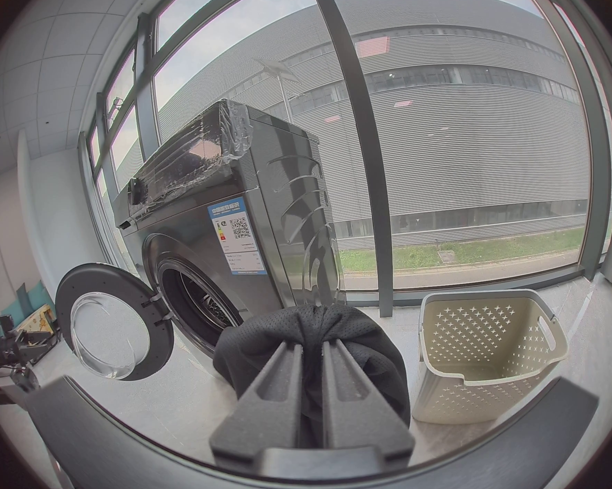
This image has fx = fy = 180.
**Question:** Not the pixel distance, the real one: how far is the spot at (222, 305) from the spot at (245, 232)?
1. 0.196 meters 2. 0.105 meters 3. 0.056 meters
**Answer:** 1

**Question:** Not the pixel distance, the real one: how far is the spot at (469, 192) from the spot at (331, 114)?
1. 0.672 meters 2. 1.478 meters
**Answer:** 1

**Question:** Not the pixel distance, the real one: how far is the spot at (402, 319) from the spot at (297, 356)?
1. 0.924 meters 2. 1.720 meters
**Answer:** 1

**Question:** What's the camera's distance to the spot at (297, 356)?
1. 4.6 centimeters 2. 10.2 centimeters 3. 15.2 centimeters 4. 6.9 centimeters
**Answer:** 4

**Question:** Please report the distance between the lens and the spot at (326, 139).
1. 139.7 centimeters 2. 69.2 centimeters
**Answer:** 2

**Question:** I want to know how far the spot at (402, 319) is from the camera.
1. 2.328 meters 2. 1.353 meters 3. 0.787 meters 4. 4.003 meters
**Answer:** 3

